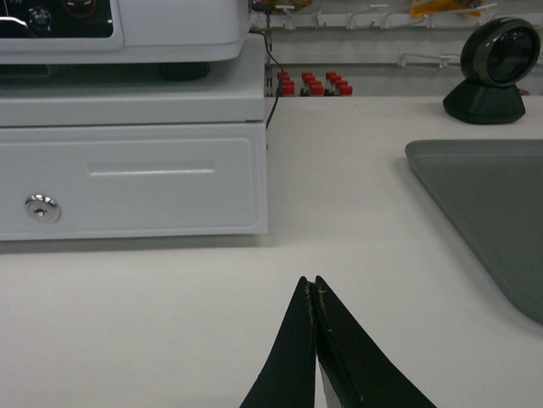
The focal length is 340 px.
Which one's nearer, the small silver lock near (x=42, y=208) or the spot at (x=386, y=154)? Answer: small silver lock near (x=42, y=208)
